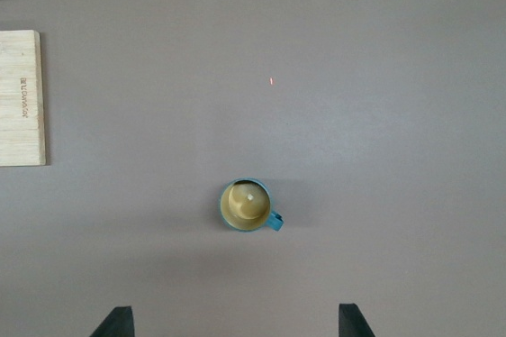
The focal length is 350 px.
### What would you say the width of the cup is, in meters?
0.089 meters

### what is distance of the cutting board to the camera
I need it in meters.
0.609 meters

